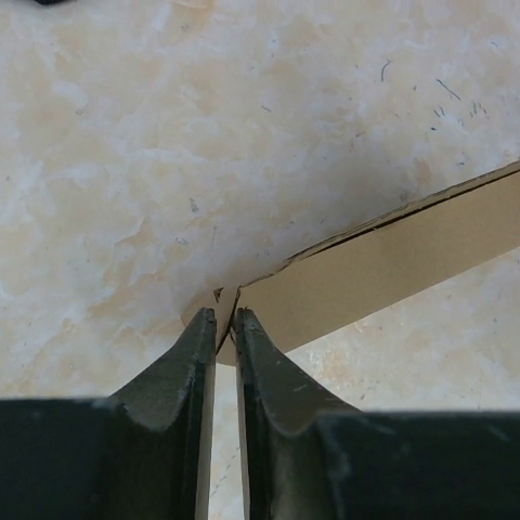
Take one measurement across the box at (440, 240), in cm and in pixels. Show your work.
Physical size: about 3.4 cm
Edge pixels: (422, 199), (456, 274)
Size in the image = sqrt((456 - 422)^2 + (274 - 199)^2) = 82 px
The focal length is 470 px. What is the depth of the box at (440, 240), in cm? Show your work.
Distance from the camera = focal length * physical size / size in the image = 470 * 3.4 / 82 = 19.5 cm
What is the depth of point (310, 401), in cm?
7.9
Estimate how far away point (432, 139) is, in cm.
35.5
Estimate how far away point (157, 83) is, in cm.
32.3
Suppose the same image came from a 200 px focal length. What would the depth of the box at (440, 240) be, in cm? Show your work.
Distance from the camera = focal length * physical size / size in the image = 200 * 3.4 / 82 = 8.3 cm
